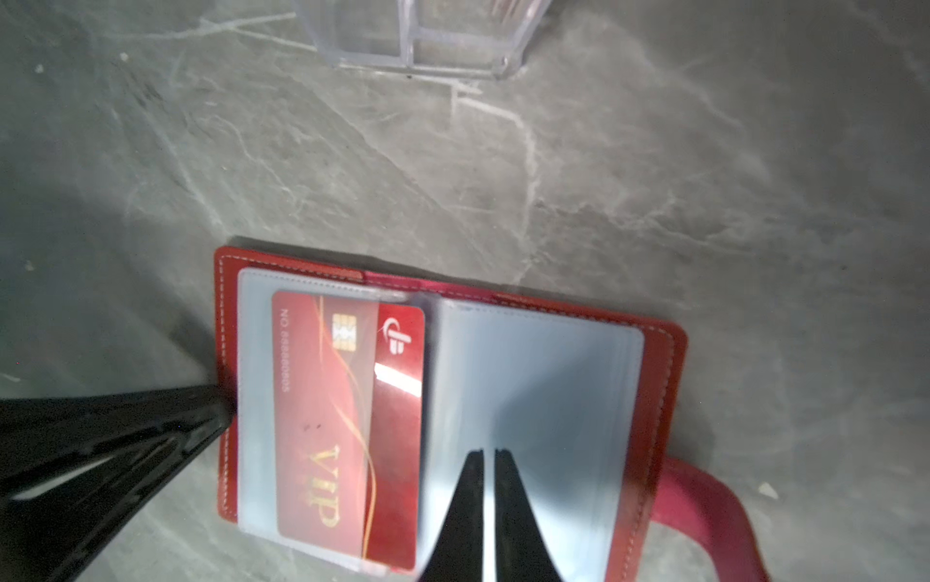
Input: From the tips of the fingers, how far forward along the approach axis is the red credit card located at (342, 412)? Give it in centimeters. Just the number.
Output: 2.0
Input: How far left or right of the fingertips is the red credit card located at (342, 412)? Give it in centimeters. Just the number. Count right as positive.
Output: -4.8
